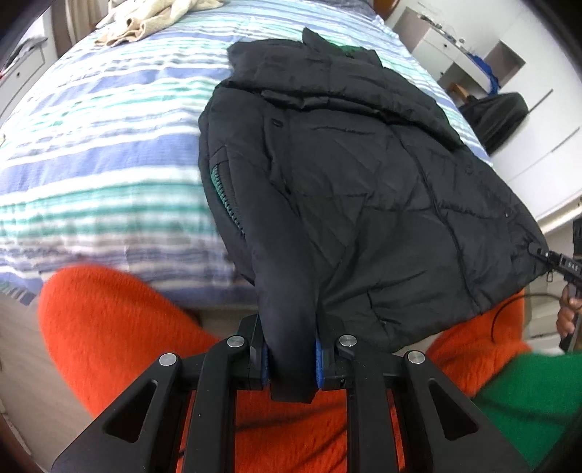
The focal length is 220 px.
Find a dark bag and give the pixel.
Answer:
[498,116]

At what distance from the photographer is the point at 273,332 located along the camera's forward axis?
88mm

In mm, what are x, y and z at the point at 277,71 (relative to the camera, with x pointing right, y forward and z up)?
(-16, 219, 211)

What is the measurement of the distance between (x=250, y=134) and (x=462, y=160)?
389mm

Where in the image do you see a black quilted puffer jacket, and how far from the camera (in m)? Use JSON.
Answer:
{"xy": [349, 189], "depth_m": 0.195}

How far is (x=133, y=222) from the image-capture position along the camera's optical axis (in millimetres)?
167

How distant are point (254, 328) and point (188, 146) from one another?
188mm

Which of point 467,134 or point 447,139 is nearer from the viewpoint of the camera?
point 447,139

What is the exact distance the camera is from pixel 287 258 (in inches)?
4.12

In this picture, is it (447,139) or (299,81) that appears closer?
(299,81)

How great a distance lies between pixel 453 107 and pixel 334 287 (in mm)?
775

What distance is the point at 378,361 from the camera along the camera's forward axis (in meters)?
0.067

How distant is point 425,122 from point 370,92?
0.382ft

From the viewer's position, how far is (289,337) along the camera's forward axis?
8.8 cm

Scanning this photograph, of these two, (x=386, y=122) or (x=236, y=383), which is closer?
(x=236, y=383)

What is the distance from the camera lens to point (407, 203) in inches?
8.23

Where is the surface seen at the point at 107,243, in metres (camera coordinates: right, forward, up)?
(-0.169, 0.159, 0.000)

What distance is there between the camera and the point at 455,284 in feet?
0.615

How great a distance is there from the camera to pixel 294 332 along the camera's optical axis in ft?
0.292
